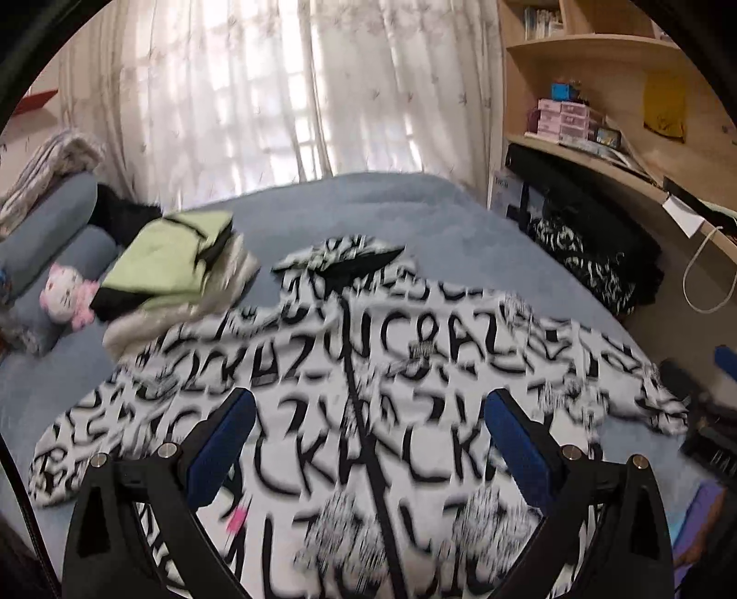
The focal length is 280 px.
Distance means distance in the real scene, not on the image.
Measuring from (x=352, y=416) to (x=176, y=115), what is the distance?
146.5cm

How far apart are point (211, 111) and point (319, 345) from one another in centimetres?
126.1

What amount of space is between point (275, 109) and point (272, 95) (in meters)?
0.073

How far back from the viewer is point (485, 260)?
1.982 feet

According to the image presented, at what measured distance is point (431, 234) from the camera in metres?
0.705

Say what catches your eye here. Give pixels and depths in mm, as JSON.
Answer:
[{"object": "bed", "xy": [415, 203], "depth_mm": 870}, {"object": "printed jacket", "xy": [415, 350], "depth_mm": 421}]

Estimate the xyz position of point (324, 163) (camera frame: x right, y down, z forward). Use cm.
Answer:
(-20.1, -70.5, 120.4)

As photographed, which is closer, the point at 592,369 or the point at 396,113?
the point at 592,369

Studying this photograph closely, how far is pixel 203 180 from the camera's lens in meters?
1.115

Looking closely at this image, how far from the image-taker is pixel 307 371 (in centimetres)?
39.9

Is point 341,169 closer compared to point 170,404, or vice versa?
point 170,404

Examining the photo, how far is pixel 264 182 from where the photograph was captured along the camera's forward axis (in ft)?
4.015

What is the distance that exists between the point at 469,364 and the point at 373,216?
1.848ft

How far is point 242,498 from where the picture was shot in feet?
0.801

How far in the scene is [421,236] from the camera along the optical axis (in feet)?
2.293

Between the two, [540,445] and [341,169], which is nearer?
[540,445]

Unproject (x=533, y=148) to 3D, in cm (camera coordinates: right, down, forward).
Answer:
(67.4, -66.4, 86.3)

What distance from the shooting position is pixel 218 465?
0.236ft
